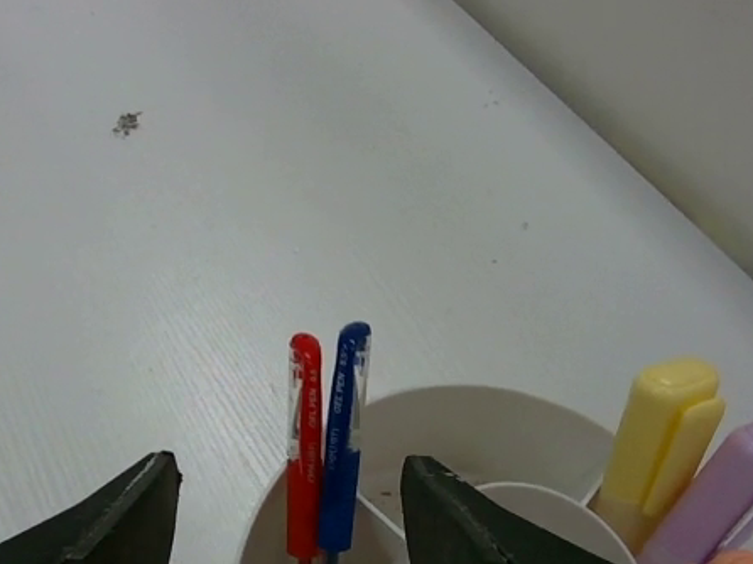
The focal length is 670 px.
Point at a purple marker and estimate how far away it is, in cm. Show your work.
Pixel: (731, 488)
Endpoints: (693, 483), (752, 533)
Span in pixels = √((752 - 693)² + (533 - 483)²) = 77 px
True span ≈ 1.9 cm
Distance = focal length · true span / span in pixels = 670 · 1.9 / 77 = 16.5 cm
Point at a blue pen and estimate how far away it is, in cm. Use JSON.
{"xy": [341, 431], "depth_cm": 18.5}
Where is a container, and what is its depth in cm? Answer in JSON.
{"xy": [495, 404], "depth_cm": 21.8}
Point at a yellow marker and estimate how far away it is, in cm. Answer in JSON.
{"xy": [659, 431], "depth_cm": 17.5}
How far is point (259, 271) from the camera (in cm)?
35.1
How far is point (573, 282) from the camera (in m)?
0.358
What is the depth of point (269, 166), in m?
0.389
